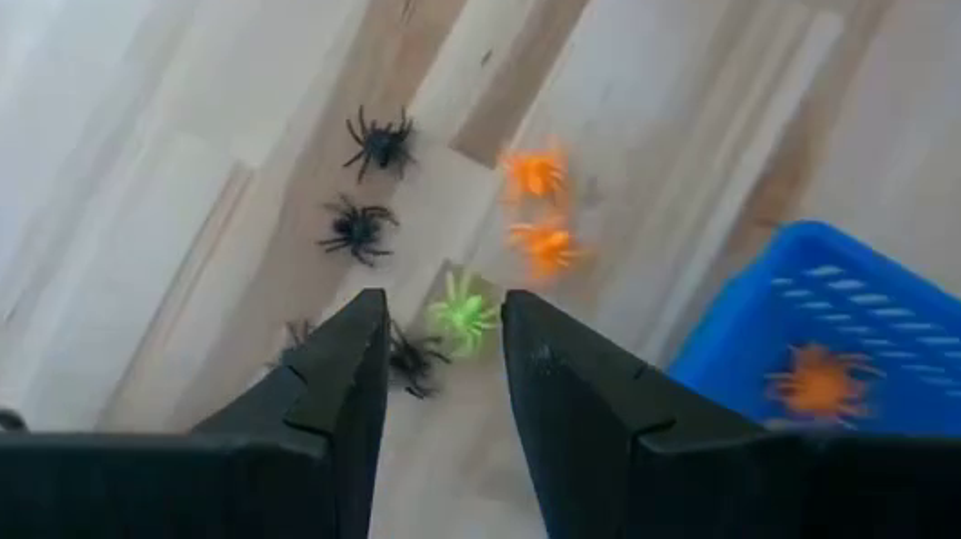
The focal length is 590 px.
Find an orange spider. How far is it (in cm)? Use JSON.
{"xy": [818, 391], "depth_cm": 20.7}
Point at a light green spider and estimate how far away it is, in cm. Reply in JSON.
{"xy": [460, 315], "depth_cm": 23.2}
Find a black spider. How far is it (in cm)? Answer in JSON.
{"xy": [355, 225], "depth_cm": 24.5}
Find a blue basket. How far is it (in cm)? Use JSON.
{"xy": [822, 293], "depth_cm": 19.0}
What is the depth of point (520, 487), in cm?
22.5
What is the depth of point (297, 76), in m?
0.254
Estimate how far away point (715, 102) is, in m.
0.224
